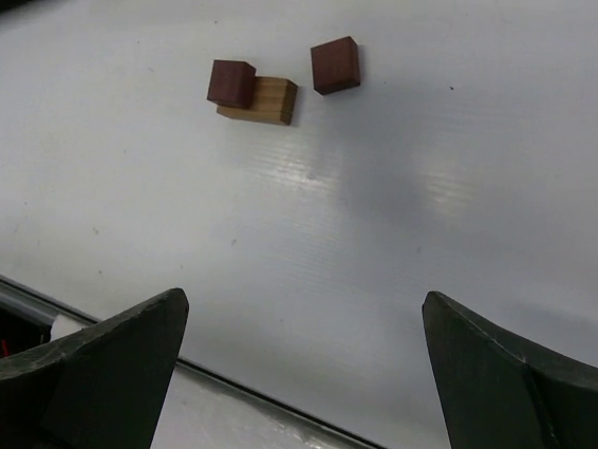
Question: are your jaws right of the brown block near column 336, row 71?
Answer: no

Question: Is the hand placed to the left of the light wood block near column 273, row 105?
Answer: no

